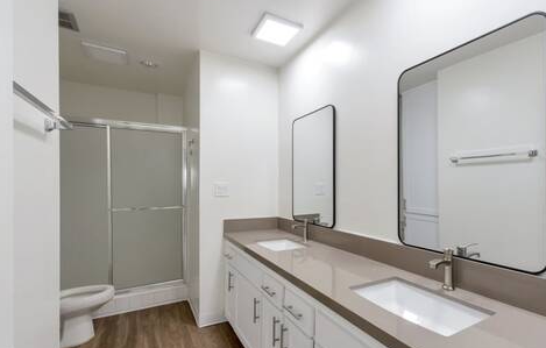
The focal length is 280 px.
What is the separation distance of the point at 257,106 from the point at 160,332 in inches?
87.1

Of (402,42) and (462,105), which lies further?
(402,42)

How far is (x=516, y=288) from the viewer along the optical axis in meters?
0.88

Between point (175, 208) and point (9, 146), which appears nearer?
point (9, 146)

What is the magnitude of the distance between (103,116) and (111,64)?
98cm

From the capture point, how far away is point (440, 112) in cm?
123

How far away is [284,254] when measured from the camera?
1741mm

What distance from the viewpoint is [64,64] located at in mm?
3080

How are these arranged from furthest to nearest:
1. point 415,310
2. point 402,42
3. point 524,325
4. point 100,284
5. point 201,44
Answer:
point 100,284 > point 201,44 > point 402,42 > point 415,310 > point 524,325

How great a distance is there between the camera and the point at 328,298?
1.00 metres

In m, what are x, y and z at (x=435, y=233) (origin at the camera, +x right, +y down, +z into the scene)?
(0.78, 0.28, 1.22)

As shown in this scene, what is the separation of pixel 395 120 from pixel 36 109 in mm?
1610

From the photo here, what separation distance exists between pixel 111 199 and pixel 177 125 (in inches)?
54.5

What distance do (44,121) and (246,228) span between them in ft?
5.65

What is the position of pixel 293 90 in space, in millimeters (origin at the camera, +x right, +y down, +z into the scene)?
(216, -753, 2552)

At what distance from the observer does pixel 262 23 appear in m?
2.10

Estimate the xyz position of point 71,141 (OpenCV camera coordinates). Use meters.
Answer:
(-2.04, -0.32, 3.13)

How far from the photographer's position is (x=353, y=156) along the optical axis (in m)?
1.79

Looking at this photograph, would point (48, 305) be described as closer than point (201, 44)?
Yes

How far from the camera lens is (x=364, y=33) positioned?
170 centimetres

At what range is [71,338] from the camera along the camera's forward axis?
91.5 inches

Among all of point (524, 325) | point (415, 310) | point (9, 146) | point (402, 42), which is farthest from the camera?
point (402, 42)

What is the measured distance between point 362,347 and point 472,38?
4.23ft
